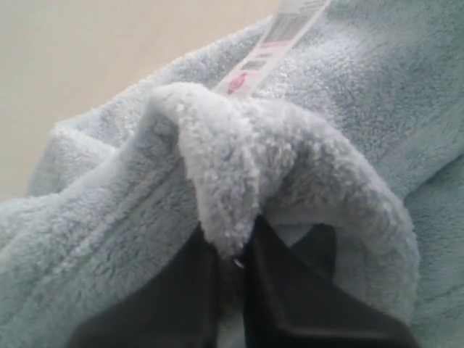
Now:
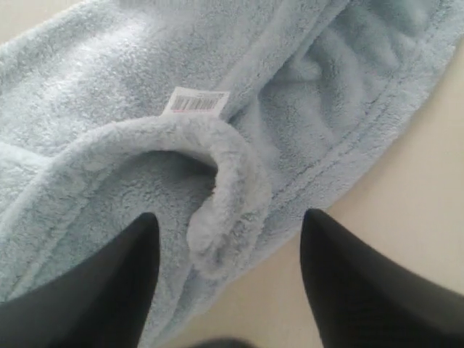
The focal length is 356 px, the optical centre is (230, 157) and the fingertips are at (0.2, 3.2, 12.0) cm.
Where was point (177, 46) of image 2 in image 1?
[398, 64]
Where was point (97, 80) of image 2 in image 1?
[307, 94]
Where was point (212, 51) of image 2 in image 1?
[437, 74]
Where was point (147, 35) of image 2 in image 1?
[365, 50]
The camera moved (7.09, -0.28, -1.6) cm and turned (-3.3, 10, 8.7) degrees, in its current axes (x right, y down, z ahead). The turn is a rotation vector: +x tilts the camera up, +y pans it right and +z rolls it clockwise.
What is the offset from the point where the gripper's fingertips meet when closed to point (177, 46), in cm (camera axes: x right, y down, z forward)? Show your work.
In image 1: (398, 64)
Lens distortion: small
With the camera's turn undone = (398, 64) rotated by (3.3, -10, -8.7) degrees = (313, 29)
Parallax in x = 313 − 177 = 136 px
Pixels from centre = 313 − 230 = 83 px
Depth = (focal length × move right − pixels from centre × move ahead) ÷ parallax = (356 × 7.09 − 83 × (-1.6)) ÷ 136 = (2524.04 − (-132.8)) ÷ 136 = 2656.84 ÷ 136 = 19.5 cm
Right of the camera = (x − centre x) × depth ÷ focal length = (177 − 230) × 19.5 ÷ 356 = -2.9 cm
Down from the camera = (y − centre y) × depth ÷ focal length = (46 − 157) × 19.5 ÷ 356 = -6.1 cm
Offset = (right, down, depth) − fingertips = (-2.9, -6.1, 19.5) − (0.2, 3.2, 12.0) = (-3.1, -9.3, 7.5) cm
Is that point where the fingertips would close? no
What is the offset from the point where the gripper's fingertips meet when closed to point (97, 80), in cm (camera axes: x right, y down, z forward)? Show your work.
In image 1: (307, 94)
Lens distortion: small
With the camera's turn undone = (307, 94) rotated by (3.3, -10, -8.7) degrees = (233, 68)
Parallax in x = 233 − 97 = 136 px
Pixels from centre = 233 − 230 = 3 px
Depth = (focal length × move right − pixels from centre × move ahead) ÷ parallax = (356 × 7.09 − 3 × (-1.6)) ÷ 136 = (2524.04 − (-4.8)) ÷ 136 = 2528.84 ÷ 136 = 18.6 cm
Right of the camera = (x − centre x) × depth ÷ focal length = (97 − 230) × 18.6 ÷ 356 = -6.9 cm
Down from the camera = (y − centre y) × depth ÷ focal length = (80 − 157) × 18.6 ÷ 356 = -4.0 cm
Offset = (right, down, depth) − fingertips = (-6.9, -4.0, 18.6) − (0.2, 3.2, 12.0) = (-7.1, -7.2, 6.6) cm
Is that point where the fingertips would close? no
